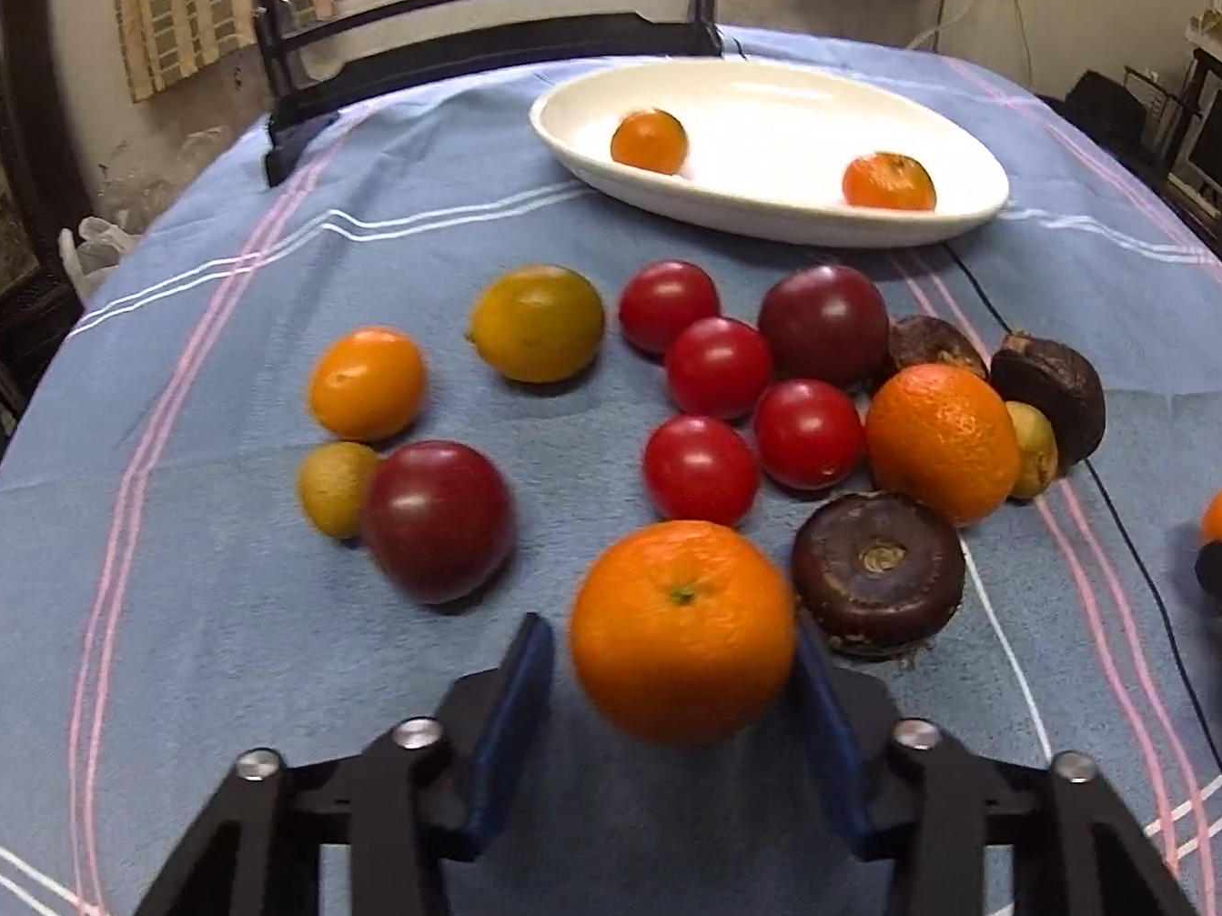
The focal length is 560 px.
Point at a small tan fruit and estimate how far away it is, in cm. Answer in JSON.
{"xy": [1034, 430], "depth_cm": 13.8}
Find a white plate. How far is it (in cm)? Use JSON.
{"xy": [775, 135], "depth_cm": 28.8}
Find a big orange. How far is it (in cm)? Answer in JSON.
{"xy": [680, 615], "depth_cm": 9.5}
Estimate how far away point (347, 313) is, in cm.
19.2
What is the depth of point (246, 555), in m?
0.134
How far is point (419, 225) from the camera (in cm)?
23.1
